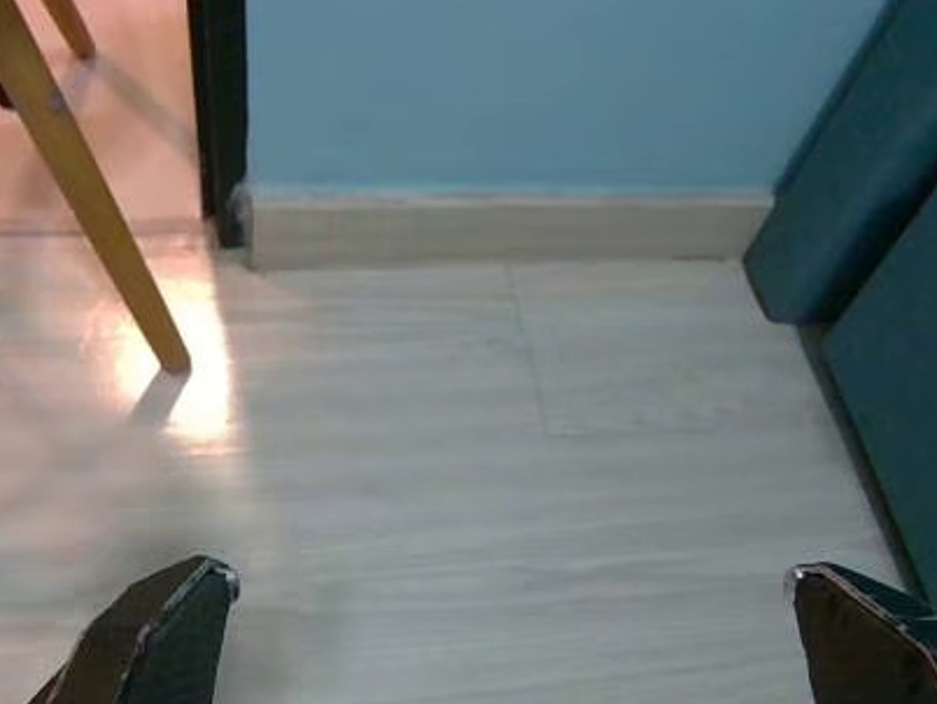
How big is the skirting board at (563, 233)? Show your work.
Real span ≈ 46.7 cm
Opposite edges: (250, 233), (754, 233)
Apparent span = 754 - 250 = 504 px
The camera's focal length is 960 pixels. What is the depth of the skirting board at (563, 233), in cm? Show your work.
Depth = focal length * real span / apparent span = 960 * 46.7 / 504 = 89.0 cm
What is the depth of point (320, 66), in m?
0.70
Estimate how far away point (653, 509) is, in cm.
76.8
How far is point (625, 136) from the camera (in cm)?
79.6
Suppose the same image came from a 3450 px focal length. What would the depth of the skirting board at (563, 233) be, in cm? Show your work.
Depth = focal length * real span / apparent span = 3450 * 46.7 / 504 = 319.7 cm
